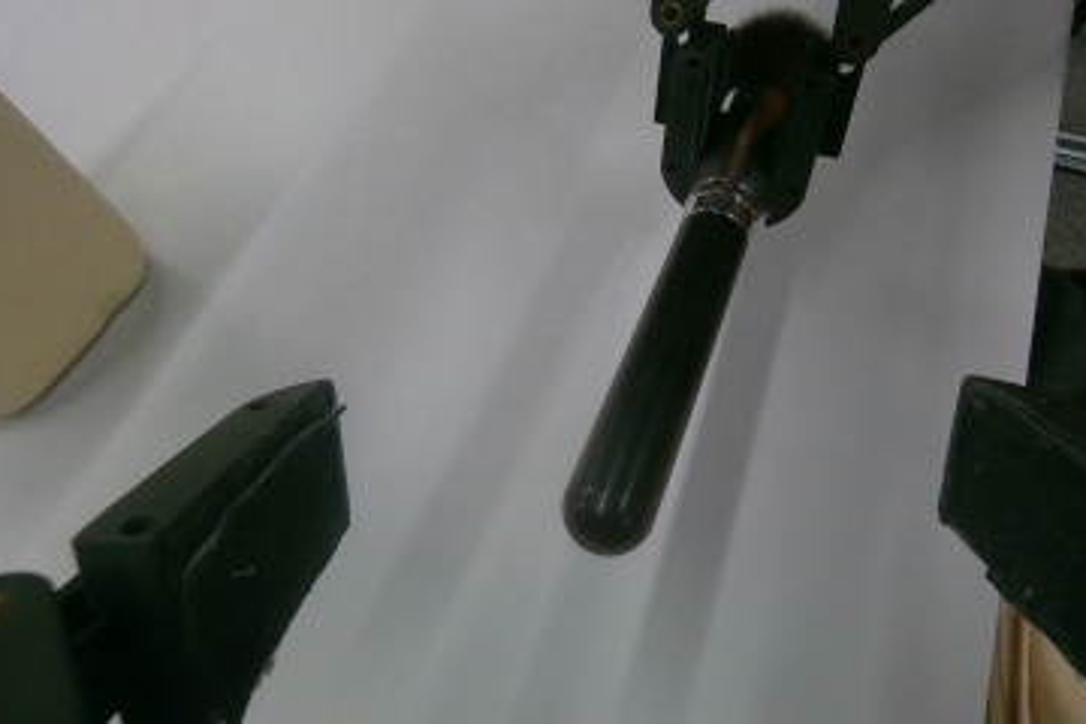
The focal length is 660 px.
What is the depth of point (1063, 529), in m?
0.072
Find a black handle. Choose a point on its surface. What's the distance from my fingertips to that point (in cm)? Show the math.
Where the fingertips would meet: pixel (632, 405), depth ≈ 11.4 cm
Black handle: pixel (635, 438), depth ≈ 11.5 cm
Forward = object depth - fingertip depth = 11.5 - 11.4 = 0.1 cm
Right of the fingertips ≈ 0.1 cm
Down from the fingertips ≈ 0.6 cm
Distance = √(forward² + right² + down²) = √(0.1² + 0.1² + 0.6²) = 0.6 cm
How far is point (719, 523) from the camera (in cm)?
19.6
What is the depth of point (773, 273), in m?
0.237
